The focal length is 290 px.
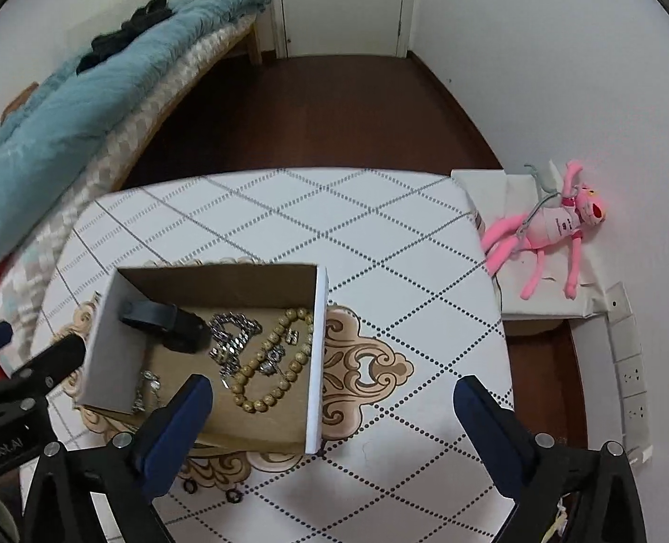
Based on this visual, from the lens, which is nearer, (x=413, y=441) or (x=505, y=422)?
(x=505, y=422)

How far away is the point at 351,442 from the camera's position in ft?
0.641

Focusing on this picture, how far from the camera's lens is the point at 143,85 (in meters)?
0.463

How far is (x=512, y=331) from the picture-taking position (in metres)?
0.587

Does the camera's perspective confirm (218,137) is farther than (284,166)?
Yes

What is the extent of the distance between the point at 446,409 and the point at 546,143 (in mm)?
850

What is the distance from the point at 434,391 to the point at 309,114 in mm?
1296

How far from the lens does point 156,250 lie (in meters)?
0.286

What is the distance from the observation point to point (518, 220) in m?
0.601

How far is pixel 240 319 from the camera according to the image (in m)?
0.242

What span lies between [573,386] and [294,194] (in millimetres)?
824

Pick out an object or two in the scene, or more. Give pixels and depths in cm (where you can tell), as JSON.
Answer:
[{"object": "black watch", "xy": [164, 321], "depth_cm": 19.4}, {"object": "thin sparkly chain", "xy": [148, 389]}, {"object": "silver chain", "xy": [233, 337]}, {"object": "wooden bead bracelet", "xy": [238, 388]}]

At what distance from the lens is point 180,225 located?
11.93 inches

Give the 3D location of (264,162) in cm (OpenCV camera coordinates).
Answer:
(-26.1, -41.1, 102.2)

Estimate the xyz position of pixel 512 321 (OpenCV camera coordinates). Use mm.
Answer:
(393, 103, 552)

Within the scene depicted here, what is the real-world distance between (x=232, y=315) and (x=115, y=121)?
533 mm

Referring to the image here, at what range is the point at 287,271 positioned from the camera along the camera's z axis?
0.652 feet

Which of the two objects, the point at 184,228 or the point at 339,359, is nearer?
the point at 339,359
